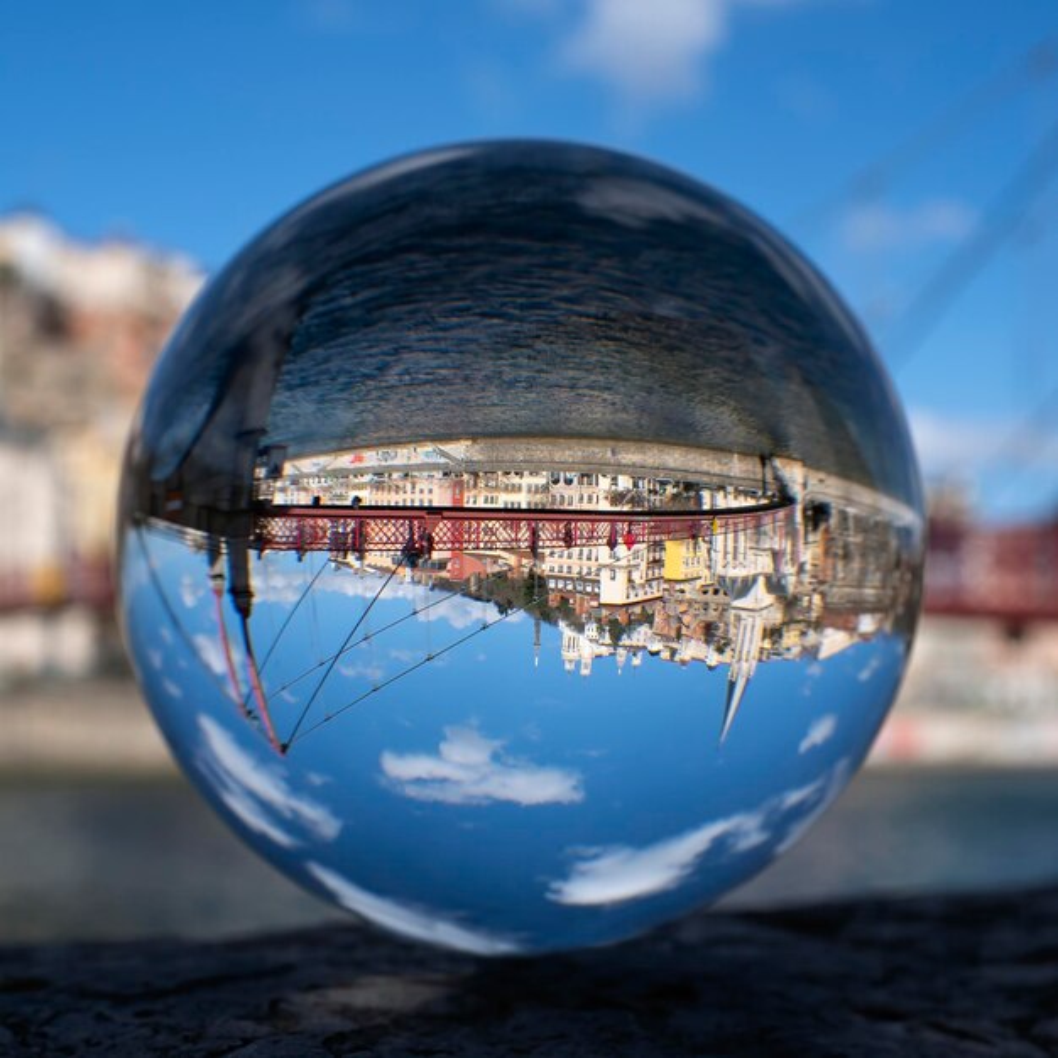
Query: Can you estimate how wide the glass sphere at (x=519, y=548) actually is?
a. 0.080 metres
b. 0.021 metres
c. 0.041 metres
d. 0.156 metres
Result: a
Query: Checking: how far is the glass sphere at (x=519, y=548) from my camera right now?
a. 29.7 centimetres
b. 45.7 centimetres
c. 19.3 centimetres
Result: c
